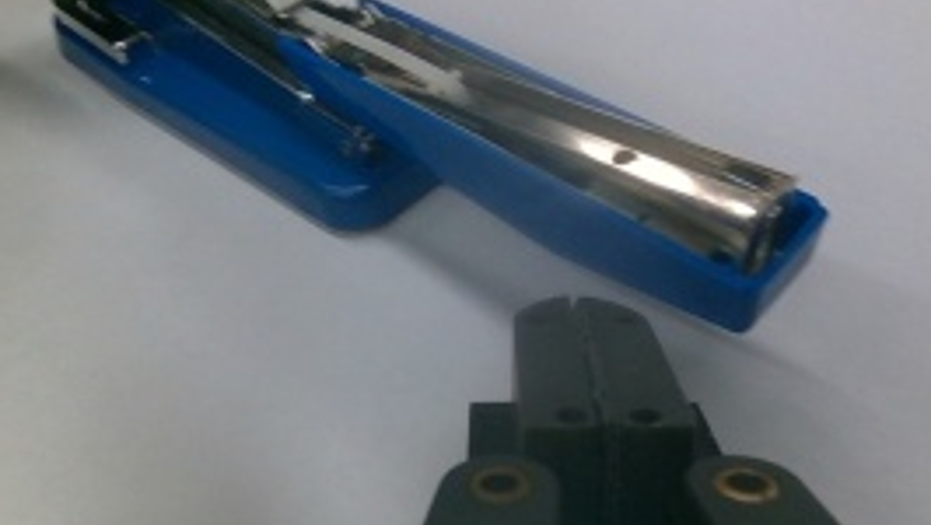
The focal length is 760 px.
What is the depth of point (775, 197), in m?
0.11
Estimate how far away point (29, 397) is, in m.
0.14
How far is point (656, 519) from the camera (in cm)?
7.6
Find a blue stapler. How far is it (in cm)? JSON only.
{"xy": [351, 103], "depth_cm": 15.8}
